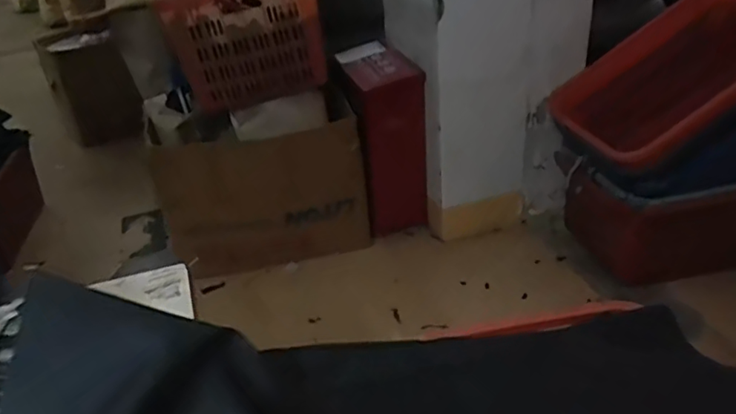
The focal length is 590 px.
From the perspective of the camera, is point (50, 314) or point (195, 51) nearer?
point (50, 314)

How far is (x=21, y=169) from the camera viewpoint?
75.41 inches

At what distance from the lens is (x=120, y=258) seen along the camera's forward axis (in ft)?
6.222

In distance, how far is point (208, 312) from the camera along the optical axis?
63.43 inches

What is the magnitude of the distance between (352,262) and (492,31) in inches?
28.81

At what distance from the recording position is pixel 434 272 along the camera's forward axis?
164.9 centimetres

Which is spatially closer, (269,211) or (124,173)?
(269,211)

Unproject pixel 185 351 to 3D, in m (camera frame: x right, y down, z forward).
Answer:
(-0.077, 0.061, 0.251)

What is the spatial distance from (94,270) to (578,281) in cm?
144.6

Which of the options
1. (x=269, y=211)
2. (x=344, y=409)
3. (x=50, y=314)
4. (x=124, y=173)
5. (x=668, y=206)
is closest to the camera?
(x=50, y=314)

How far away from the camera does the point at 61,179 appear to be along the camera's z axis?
2.213 m

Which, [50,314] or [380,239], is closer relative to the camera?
[50,314]

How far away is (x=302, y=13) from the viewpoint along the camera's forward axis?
1390 mm

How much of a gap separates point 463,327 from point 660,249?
52.6cm

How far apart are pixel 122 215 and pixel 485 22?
1.326 meters

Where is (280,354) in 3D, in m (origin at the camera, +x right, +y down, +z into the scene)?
(-0.118, 0.197, 0.797)

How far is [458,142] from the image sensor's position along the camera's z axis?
1.542m

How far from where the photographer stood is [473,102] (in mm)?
1503

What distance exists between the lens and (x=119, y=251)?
1.908 m

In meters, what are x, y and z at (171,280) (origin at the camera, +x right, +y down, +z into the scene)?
(-0.197, 0.073, 0.596)

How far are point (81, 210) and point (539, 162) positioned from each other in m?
1.509

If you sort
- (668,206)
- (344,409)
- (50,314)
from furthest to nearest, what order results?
(668,206), (344,409), (50,314)

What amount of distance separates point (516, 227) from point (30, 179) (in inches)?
62.29
